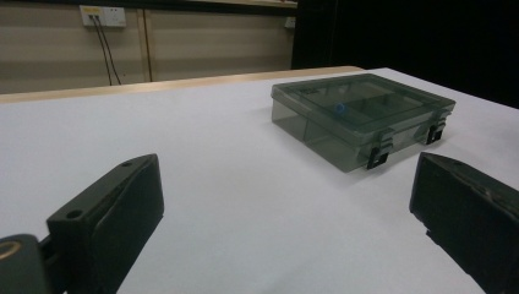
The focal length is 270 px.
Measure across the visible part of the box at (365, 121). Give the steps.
True size ≈ 19.9 cm
Edges: (287, 131), (451, 111)
Size in pixels = √((451 − 287)² + (131 − 111)²) = 165 px
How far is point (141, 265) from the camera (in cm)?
15.8
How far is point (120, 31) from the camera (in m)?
1.261
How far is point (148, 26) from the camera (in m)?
1.330
